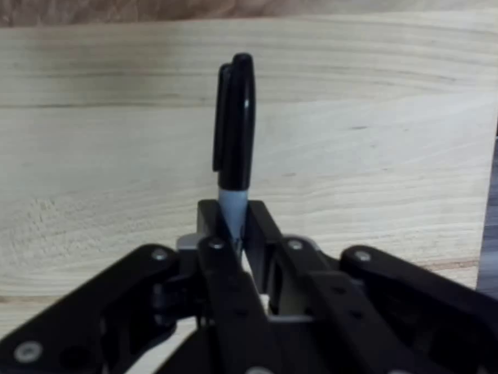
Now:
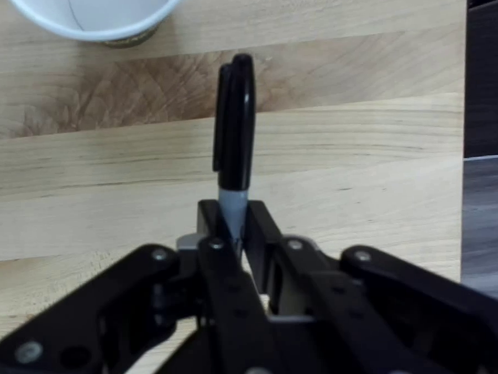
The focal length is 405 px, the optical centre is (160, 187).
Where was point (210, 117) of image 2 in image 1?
[195, 20]
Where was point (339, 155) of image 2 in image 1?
[355, 82]
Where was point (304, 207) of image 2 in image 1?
[308, 149]
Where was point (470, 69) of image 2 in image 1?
hidden
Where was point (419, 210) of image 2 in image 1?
[445, 158]
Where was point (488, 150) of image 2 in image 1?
hidden
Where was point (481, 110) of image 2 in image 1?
hidden
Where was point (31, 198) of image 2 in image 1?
out of view
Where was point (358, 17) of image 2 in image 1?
out of view
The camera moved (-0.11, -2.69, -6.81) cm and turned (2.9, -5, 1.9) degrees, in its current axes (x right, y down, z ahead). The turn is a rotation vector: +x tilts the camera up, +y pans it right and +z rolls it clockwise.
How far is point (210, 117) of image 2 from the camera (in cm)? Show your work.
Match in image 1: (195, 20)
Lens distortion: small
With the camera's turn undone = (195, 20) rotated by (-2.9, 5, -1.9) degrees = (225, 40)
Disparity in y = 40 - 117 = -77 px
Pixels from centre = 40 - 187 = -147 px
Depth = (focal length * move down - pixels from centre * move ahead) / disparity = (405 * (-2.69) - (-147) * (-6.81)) / (-77) = (-1089.45 - 1001.07) / (-77) = -2090.52 / (-77) = 27.1 cm
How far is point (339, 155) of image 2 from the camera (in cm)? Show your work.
Match in image 1: (355, 82)
Lens distortion: small
With the camera's turn undone = (355, 82) rotated by (-2.9, 5, -1.9) degrees = (394, 92)
Disparity in y = 92 - 155 = -63 px
Pixels from centre = 92 - 187 = -95 px
Depth = (focal length * move down - pixels from centre * move ahead) / disparity = (405 * (-2.69) - (-95) * (-6.81)) / (-63) = (-1089.45 - 646.95) / (-63) = -1736.4 / (-63) = 27.6 cm
